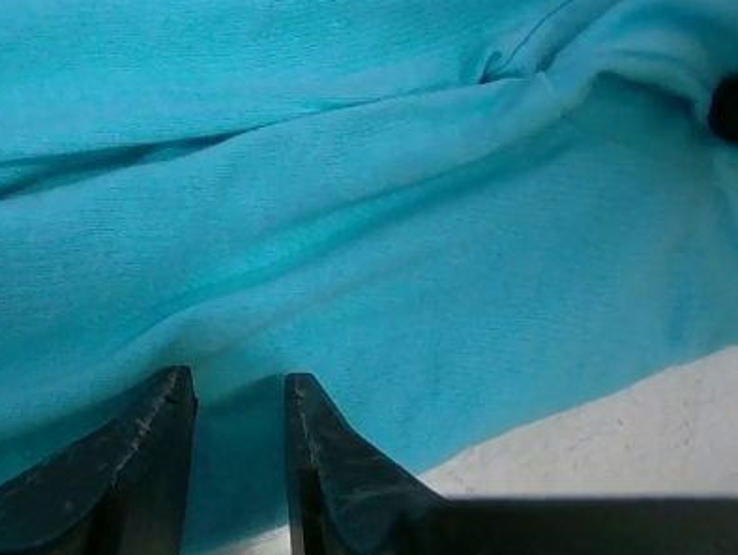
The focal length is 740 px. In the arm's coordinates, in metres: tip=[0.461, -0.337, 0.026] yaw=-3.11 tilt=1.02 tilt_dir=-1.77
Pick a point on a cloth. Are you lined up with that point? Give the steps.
Cloth: at (47, 124)
Where the gripper would land if lowered straight down: (229, 387)
Error right in the image ≈ -0.038 m
Error up in the image ≈ 0.050 m
Image right, in the arm's axes = (cos(yaw), sin(yaw)) = (cos(-3.11), sin(-3.11)) = (-1.000, -0.032)
Image up, in the arm's axes = (-sin(yaw), cos(yaw)) = (0.032, -1.000)
Move = error right × image right + error up × image up = -0.038 × (-1.000, -0.032) + 0.050 × (0.032, -1.000) = (0.040, -0.049) m
Target = tip + move = (0.461, -0.337) + (0.040, -0.049) = (0.501, -0.386) m
Length of the move = √(0.040² + (-0.049)²) = 0.063 m
Lined up (within 0.02 m)? 0.063 ≥ 0.02, so no
